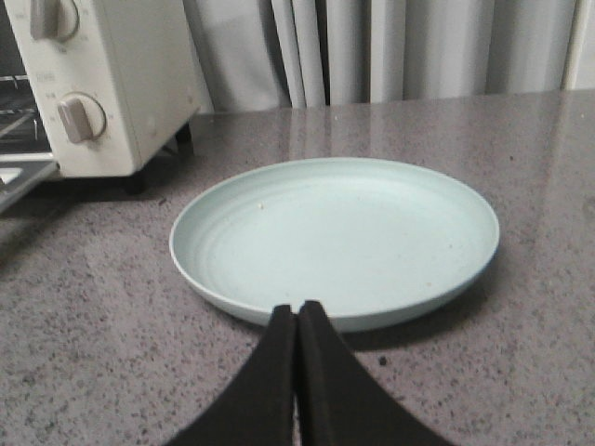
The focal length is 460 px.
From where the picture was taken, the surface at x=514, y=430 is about 0.180 metres away.
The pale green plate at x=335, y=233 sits 0.318 metres from the camera.
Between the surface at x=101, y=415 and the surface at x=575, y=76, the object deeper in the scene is the surface at x=575, y=76.
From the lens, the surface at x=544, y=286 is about 0.259 metres away.
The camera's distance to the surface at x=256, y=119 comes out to 0.621 metres.
